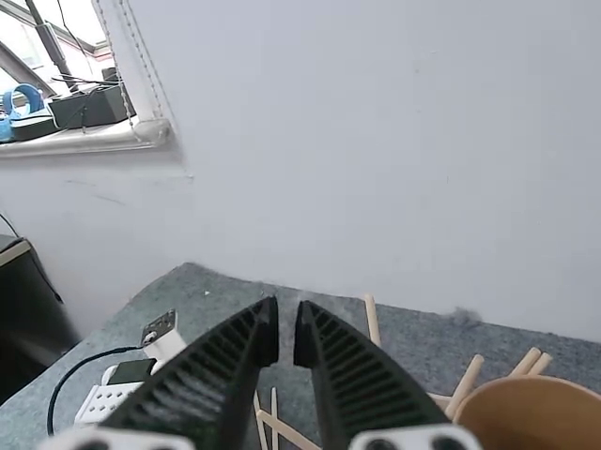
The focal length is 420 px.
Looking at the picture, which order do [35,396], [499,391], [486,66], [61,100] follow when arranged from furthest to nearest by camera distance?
[61,100] > [35,396] > [486,66] > [499,391]

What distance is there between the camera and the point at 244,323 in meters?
0.11

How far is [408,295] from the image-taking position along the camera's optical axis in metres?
0.53

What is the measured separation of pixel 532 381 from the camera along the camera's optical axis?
0.654 ft

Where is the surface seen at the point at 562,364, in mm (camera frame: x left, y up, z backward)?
(-256, -140, -429)

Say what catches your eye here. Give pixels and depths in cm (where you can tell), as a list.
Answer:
- brown paper cup (531, 412): 20.7 cm
- window sill (85, 136)

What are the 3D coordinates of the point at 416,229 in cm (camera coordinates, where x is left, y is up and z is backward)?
(-11.9, -0.4, -47.3)

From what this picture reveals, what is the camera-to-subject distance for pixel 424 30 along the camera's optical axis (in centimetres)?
36.2

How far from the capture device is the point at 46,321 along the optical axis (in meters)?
1.25

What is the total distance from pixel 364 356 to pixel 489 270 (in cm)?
39.9

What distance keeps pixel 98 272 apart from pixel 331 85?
2.441ft

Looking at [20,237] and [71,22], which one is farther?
[20,237]

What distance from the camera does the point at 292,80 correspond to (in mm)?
450

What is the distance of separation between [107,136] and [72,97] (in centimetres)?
12.7

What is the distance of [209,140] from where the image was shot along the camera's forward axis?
556 mm

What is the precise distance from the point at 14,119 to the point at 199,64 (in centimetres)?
52.8

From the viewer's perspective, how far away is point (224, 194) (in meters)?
0.60

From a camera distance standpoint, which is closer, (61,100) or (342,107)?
(342,107)
